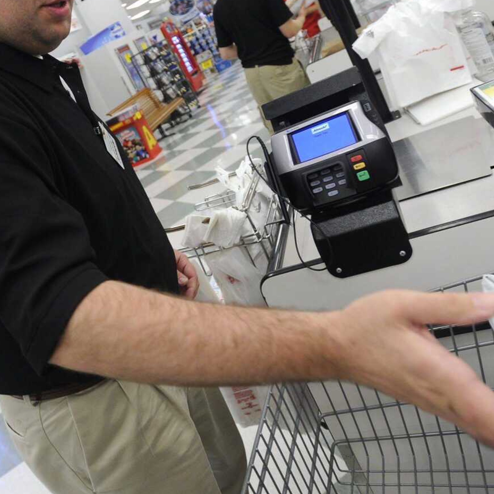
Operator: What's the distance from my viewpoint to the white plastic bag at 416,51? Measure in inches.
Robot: 56.6 in
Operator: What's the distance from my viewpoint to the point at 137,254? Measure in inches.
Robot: 38.2 in
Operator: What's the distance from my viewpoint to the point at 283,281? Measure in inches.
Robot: 43.8 in
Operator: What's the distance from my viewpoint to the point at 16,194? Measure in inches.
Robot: 28.8 in
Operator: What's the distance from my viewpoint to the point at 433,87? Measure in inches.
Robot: 57.4 in
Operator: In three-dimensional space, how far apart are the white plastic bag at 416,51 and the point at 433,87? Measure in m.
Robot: 0.097 m
